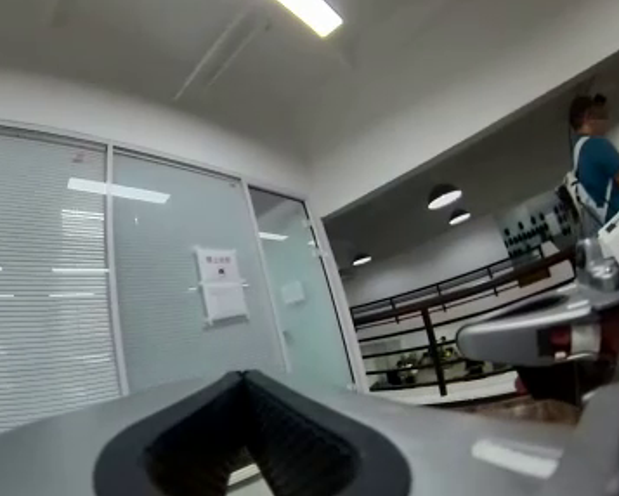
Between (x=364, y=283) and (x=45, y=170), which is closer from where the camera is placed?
(x=45, y=170)

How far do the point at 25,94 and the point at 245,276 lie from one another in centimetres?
180.5

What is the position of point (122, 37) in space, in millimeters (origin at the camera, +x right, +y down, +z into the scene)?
(-1355, -1734, 1366)

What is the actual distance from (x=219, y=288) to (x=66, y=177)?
106.4 cm

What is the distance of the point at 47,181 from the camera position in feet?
2.701

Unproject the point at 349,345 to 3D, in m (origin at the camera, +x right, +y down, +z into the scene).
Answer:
(0.394, 0.903, 2.421)

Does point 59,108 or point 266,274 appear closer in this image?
point 59,108

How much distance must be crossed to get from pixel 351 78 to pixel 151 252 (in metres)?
2.721

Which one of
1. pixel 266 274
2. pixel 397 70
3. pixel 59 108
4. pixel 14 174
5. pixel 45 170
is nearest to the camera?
pixel 14 174

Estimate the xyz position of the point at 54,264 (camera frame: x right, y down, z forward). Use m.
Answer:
(-1.075, 0.076, 0.771)

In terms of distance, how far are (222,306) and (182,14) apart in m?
2.263

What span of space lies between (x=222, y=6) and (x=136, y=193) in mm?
1703

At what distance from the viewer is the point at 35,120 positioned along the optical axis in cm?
80.2

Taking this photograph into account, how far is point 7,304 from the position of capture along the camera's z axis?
562mm

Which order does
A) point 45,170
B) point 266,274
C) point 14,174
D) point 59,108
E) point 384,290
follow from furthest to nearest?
1. point 384,290
2. point 266,274
3. point 59,108
4. point 45,170
5. point 14,174

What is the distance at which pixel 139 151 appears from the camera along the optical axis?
1.302 metres

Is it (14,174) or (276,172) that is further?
(276,172)

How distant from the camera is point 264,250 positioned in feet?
6.506

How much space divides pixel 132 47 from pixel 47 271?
6.467 ft

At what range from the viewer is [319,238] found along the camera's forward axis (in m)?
2.686

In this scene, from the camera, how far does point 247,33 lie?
167.2 centimetres

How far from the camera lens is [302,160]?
3.001 m

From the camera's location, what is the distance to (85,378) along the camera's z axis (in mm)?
738
